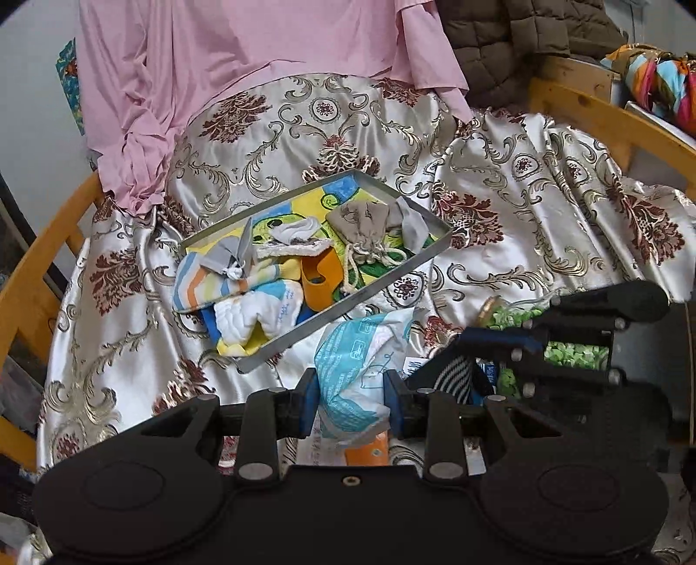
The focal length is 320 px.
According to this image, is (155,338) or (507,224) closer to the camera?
(155,338)

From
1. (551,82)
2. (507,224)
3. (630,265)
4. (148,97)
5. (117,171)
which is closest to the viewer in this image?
(630,265)

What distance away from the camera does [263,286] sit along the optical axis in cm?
38.7

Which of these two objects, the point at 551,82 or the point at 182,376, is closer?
the point at 182,376

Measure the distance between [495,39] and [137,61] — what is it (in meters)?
1.031

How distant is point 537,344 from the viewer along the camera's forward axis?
0.576ft

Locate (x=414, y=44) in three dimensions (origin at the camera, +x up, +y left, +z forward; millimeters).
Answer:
(616, -151, 599)

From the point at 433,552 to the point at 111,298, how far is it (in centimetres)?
48.6

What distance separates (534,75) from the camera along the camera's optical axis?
0.565m

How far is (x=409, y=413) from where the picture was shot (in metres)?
0.097

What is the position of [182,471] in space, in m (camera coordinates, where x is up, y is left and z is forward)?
(-0.036, 0.036, 0.055)

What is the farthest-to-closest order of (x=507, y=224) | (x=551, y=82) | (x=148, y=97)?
(x=148, y=97) > (x=551, y=82) > (x=507, y=224)

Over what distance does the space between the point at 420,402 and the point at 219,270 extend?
1.097 feet

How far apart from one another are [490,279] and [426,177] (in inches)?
10.62

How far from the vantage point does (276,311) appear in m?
0.356

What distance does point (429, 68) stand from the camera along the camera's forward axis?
62.5 cm

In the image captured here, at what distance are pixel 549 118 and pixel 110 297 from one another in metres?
0.859

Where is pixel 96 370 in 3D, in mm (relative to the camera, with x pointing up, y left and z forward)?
(-83, 301, 289)

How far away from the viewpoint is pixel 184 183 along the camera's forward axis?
55.9cm

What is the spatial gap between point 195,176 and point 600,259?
2.341 ft

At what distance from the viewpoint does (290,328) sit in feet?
1.217

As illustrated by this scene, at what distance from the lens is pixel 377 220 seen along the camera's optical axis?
493 millimetres

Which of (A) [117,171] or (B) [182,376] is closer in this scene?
(B) [182,376]
